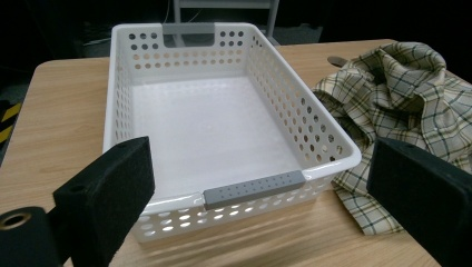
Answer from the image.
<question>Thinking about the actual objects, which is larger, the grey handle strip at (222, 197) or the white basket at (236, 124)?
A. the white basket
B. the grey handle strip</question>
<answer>A.</answer>
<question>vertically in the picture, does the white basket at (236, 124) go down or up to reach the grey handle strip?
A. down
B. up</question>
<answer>A.</answer>
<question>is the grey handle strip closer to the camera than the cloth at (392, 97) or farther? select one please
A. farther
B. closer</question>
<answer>B.</answer>
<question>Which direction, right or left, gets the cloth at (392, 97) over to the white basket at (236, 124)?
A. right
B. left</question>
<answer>B.</answer>
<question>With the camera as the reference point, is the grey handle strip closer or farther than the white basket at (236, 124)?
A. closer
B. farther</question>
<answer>A.</answer>
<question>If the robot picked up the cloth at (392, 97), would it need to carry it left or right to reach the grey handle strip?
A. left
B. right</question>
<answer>A.</answer>
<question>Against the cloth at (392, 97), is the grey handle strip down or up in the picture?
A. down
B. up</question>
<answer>A.</answer>
